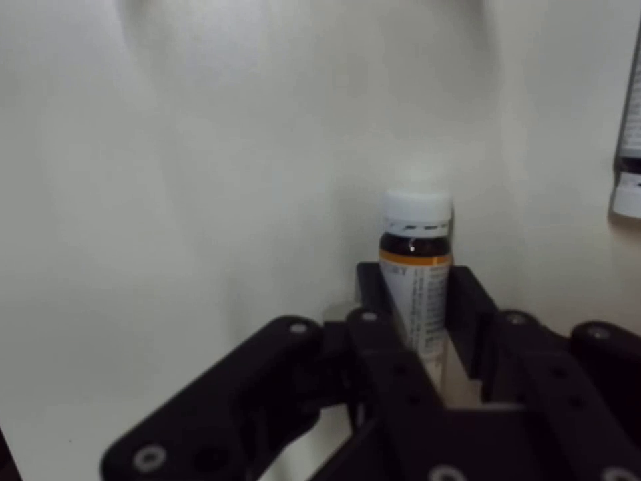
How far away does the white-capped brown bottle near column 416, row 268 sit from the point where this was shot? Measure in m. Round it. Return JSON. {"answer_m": 0.16}
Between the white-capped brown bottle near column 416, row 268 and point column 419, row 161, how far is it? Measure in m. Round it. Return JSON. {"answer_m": 0.04}
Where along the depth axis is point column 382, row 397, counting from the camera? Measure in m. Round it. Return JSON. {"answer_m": 0.09}
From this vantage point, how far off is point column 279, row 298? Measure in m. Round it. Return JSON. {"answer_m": 0.19}
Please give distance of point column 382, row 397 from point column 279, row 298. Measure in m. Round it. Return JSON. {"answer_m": 0.10}
